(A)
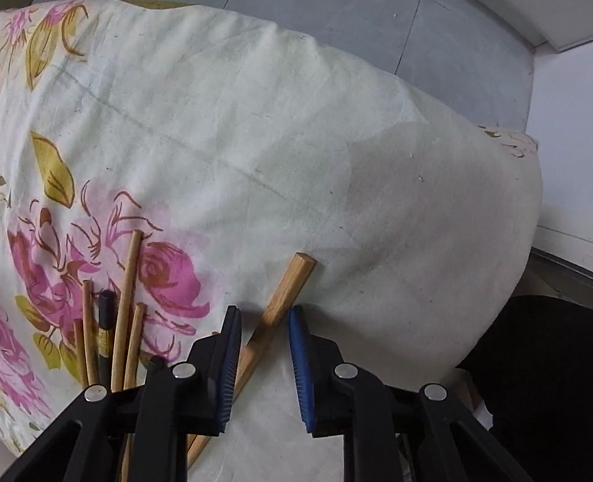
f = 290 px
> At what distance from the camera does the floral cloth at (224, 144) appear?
10.8 centimetres.
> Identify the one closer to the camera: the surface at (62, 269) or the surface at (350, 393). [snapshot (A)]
The surface at (350, 393).
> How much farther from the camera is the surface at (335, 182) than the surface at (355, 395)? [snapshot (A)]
4.6 centimetres.
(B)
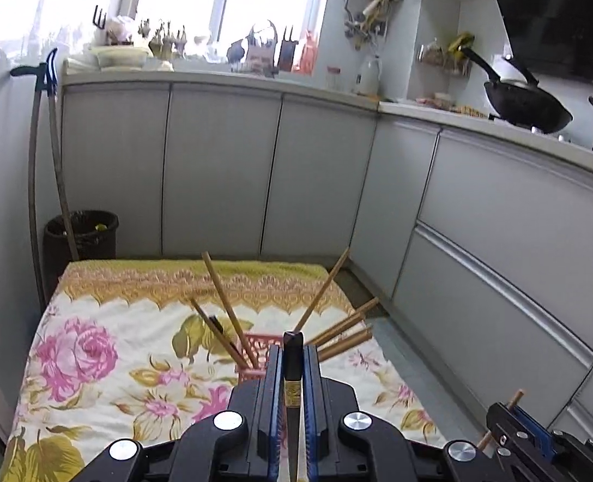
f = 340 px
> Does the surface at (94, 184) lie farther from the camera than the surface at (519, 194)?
Yes.
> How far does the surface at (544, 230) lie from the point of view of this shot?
61.9 centimetres.
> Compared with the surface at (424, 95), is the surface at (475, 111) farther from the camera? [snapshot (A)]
Yes.
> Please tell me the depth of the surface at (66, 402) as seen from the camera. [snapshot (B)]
33.4 centimetres.
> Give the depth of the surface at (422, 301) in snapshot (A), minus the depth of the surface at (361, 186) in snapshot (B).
-128.3 centimetres.
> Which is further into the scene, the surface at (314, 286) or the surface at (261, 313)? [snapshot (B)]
The surface at (314, 286).
